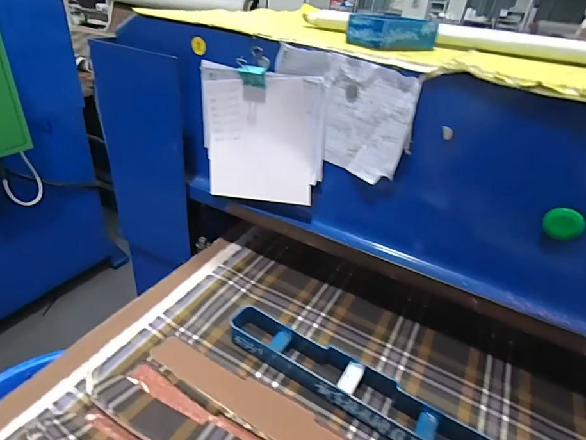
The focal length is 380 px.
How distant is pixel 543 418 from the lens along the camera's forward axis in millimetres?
476

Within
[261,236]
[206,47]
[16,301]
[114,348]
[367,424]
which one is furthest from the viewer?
[16,301]

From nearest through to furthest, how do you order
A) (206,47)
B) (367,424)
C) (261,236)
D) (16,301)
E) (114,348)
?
(367,424) → (114,348) → (206,47) → (261,236) → (16,301)

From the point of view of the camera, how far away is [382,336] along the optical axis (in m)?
0.57

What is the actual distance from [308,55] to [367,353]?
417 mm

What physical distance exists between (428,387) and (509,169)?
59.9 centimetres

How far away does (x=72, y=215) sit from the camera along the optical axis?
1.71m

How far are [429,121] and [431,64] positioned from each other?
0.44 m

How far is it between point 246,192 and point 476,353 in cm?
43.4

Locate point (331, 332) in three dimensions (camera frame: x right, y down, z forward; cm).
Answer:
(5.8, 16.9, 56.7)

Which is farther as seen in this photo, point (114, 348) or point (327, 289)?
point (327, 289)

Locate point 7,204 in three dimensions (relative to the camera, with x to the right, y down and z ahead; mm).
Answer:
(-1092, -59, 1451)

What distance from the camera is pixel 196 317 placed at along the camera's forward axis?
1.877 feet

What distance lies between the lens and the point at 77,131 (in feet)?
5.36

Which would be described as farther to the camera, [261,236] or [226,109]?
[261,236]

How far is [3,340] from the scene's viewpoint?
166.0 cm

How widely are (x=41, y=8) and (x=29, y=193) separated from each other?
69.1cm

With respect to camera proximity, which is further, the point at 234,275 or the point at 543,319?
the point at 234,275

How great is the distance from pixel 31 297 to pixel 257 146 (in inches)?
64.00

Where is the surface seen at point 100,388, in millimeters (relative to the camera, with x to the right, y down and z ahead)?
(-230, 201, 450)

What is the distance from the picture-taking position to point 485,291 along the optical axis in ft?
1.71

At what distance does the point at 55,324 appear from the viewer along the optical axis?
6.033 ft

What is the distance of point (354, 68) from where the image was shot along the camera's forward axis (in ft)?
1.61
